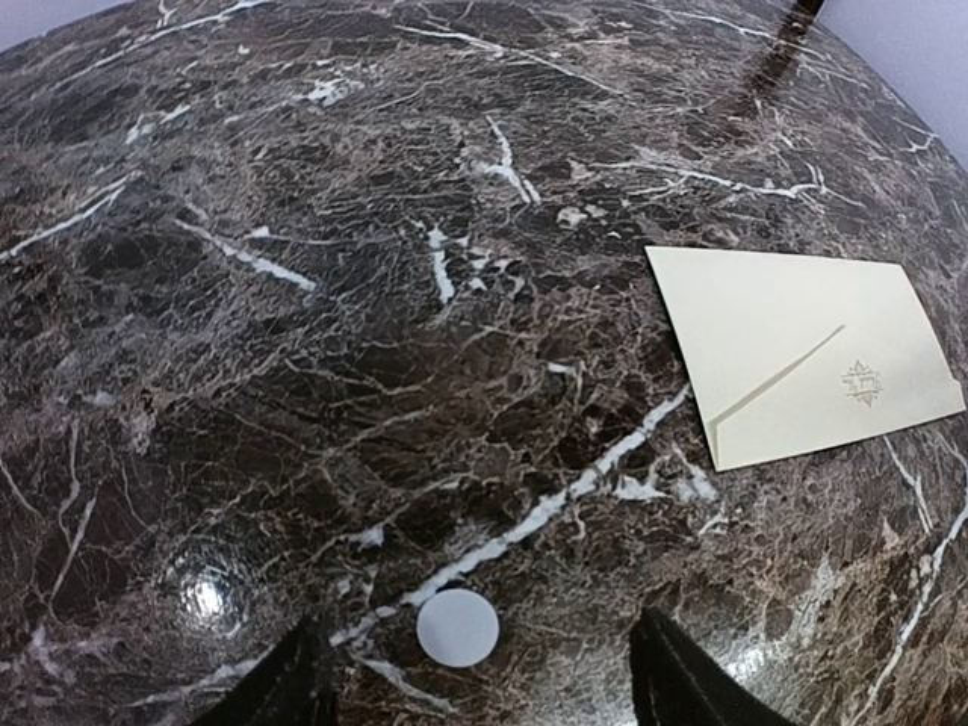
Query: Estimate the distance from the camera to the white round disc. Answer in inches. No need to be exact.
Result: ~6 in
